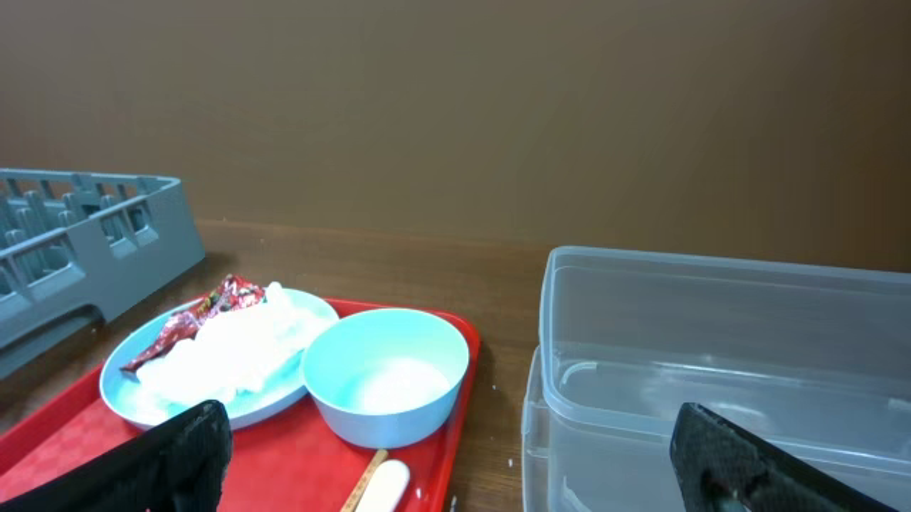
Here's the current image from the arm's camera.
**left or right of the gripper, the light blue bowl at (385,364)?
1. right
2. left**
2

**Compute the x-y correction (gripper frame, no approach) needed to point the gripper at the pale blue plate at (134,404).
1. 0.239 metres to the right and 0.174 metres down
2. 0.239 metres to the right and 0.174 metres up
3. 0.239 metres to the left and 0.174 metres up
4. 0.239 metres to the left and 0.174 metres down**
4

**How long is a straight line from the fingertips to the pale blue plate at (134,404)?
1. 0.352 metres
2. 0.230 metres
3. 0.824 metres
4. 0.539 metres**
1

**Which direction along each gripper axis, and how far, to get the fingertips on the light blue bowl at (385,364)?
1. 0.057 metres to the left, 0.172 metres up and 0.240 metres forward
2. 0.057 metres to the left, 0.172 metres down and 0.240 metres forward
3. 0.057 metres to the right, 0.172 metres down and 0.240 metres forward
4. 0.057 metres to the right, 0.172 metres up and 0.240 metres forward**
2

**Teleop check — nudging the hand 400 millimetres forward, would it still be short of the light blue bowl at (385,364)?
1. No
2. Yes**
1

